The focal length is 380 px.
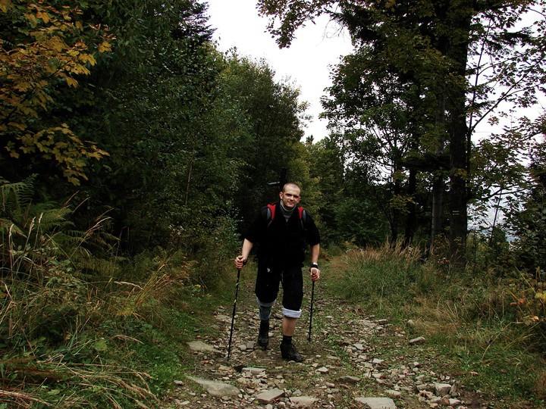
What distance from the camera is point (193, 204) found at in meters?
9.31

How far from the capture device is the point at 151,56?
21.0 feet

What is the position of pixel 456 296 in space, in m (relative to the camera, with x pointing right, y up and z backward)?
(3.08, -1.55, -6.42)

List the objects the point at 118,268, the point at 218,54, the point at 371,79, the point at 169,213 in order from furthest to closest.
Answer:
the point at 218,54
the point at 371,79
the point at 169,213
the point at 118,268

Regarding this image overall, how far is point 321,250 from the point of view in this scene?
96.5ft

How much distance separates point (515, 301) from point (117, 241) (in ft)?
20.4

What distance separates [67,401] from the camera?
2584 millimetres

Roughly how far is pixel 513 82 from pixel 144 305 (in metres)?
7.75

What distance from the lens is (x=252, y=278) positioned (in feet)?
43.1

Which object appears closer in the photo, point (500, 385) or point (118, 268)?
point (500, 385)

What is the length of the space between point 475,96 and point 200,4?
18065 mm

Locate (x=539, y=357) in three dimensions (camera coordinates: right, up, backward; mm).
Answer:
(2851, -1643, -4094)

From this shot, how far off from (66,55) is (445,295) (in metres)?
6.66

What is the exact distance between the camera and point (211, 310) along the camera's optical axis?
7191 millimetres

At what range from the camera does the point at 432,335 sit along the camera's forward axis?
5457 millimetres

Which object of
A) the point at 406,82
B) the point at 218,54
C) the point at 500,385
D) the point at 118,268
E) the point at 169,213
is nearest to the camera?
the point at 500,385

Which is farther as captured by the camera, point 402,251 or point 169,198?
point 402,251

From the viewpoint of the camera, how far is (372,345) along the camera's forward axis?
5586mm

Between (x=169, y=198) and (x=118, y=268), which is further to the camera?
(x=169, y=198)

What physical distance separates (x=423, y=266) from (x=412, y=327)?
9.57 ft

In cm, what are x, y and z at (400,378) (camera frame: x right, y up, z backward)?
(145, -199, -438)

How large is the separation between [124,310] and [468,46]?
30.5 feet

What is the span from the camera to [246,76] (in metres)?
23.5
